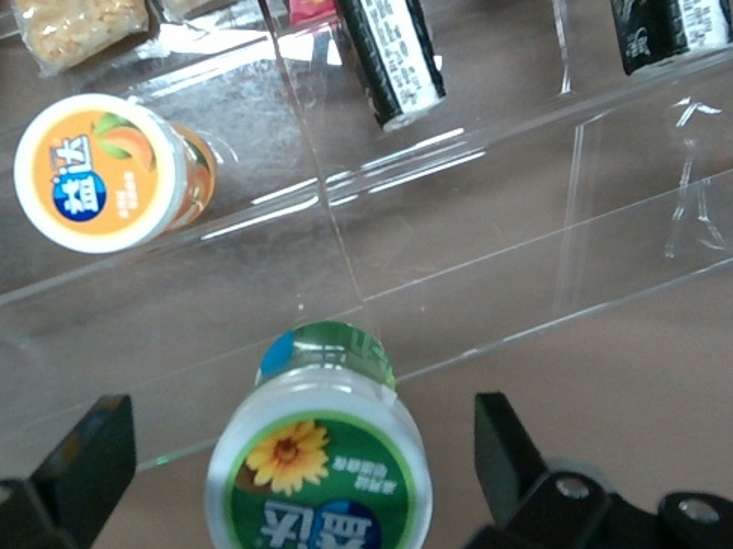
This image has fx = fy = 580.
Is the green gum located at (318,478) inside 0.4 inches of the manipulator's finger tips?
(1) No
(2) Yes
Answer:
(1)
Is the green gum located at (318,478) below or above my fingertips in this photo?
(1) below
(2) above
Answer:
(1)
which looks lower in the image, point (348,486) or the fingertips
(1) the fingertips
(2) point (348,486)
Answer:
(2)
